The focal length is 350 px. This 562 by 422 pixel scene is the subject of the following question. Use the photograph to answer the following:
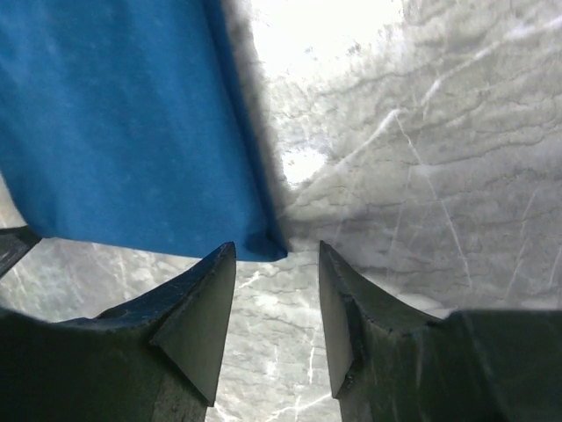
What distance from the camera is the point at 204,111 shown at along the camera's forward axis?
13.5 centimetres

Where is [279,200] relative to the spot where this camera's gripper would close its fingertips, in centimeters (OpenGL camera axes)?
(0.2, 2.2, -0.2)

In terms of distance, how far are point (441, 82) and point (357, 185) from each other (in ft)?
0.147

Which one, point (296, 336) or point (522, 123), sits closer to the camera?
point (522, 123)

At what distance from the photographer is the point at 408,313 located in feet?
0.250

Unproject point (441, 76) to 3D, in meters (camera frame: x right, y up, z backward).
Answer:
(0.045, 0.039, -0.101)

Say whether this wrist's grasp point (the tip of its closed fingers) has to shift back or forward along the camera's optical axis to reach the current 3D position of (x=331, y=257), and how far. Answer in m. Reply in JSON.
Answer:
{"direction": "back", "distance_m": 0.024}

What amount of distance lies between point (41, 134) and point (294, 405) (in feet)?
0.744

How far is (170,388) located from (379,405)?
4.2 centimetres

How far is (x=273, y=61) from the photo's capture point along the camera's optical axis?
12.5 centimetres

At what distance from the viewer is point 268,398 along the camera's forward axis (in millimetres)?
230

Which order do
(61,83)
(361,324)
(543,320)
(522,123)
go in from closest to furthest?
(543,320)
(361,324)
(522,123)
(61,83)

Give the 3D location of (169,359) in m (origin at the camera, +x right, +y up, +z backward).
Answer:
(-0.024, -0.031, -0.070)

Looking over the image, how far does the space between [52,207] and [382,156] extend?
23.0 centimetres

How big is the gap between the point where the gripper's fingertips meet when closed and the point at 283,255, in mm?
13

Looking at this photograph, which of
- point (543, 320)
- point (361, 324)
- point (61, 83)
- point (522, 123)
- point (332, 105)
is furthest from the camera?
point (61, 83)

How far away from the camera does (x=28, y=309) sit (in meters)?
0.433

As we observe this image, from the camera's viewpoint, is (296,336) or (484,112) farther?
(296,336)

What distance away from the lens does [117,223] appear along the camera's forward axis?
0.663 feet

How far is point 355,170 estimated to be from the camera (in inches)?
5.03

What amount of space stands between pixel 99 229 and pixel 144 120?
0.322ft

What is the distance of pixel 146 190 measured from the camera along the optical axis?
175 millimetres

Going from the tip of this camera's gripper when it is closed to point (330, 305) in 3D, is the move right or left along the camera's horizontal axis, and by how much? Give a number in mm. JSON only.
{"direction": "right", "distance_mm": 18}

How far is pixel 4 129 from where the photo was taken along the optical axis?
22.4cm

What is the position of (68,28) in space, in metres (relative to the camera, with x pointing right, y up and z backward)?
(-0.097, 0.080, -0.150)

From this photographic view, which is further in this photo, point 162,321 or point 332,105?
point 332,105

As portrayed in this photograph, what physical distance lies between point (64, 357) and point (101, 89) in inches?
5.85
